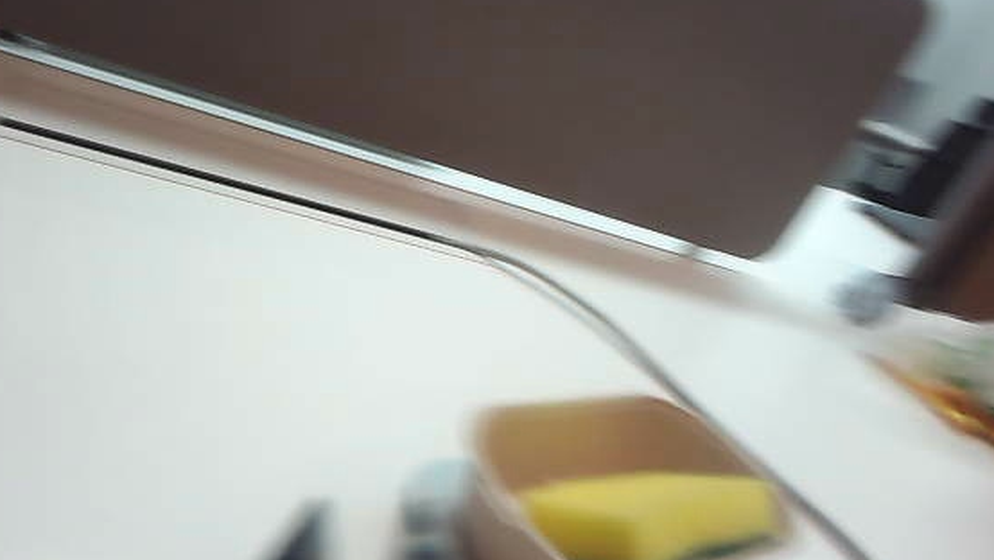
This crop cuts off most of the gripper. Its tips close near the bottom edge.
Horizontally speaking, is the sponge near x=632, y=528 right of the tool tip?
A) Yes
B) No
A)
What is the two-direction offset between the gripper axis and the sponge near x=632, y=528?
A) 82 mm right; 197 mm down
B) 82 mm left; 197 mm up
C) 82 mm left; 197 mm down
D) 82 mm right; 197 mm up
A)
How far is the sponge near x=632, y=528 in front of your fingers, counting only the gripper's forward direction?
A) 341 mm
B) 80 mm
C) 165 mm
C)
